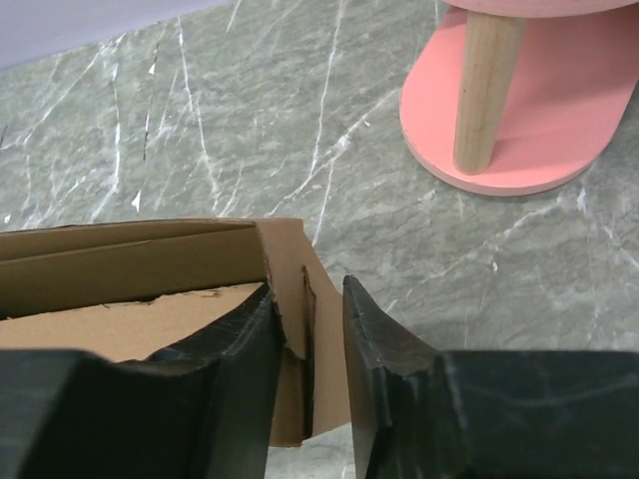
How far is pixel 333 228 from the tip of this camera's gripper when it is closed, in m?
0.21

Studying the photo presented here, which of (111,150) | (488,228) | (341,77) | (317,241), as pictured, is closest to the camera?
(488,228)

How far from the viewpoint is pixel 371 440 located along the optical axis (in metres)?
0.06

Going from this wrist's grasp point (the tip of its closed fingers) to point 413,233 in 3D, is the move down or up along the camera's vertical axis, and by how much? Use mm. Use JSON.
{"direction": "up", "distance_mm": 22}

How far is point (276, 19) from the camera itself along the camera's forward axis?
489mm

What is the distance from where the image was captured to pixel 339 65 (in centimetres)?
43.6

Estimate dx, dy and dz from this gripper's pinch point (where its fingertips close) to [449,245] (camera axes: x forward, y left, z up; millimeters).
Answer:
(181, -109, 11)

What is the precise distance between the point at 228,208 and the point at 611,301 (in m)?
0.34

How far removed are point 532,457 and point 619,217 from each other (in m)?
0.36

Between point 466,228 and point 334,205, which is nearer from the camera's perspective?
point 466,228

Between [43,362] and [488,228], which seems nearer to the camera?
[43,362]

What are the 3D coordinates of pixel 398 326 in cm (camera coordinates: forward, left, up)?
(9.5, -1.7, -2.2)

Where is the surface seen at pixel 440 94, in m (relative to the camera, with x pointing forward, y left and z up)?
(0.355, -0.103, 0.130)

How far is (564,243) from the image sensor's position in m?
0.31

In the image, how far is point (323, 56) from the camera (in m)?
0.45

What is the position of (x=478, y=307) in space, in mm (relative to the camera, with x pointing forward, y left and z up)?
(307, -119, -55)

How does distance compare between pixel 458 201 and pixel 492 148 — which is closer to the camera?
pixel 492 148

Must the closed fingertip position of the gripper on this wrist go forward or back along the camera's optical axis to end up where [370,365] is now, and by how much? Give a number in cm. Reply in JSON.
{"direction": "back", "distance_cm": 8.0}

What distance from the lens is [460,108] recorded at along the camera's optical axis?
26.3cm

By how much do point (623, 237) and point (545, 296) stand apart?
78 millimetres

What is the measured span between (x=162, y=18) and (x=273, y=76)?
0.747ft

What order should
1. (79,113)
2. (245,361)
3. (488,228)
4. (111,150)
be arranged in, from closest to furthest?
(245,361)
(488,228)
(111,150)
(79,113)

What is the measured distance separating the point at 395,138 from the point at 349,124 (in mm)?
51

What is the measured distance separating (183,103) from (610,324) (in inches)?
18.87

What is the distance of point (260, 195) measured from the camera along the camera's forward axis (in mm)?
394

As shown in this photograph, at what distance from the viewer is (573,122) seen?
31.6 cm

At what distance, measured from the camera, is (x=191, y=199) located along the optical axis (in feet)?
1.35
